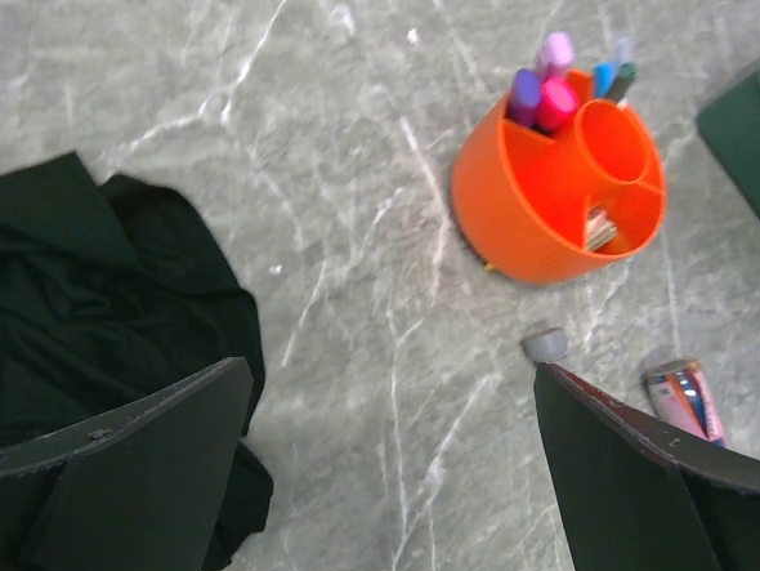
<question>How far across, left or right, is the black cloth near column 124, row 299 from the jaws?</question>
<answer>0.160 metres left to line up with the black cloth.</answer>
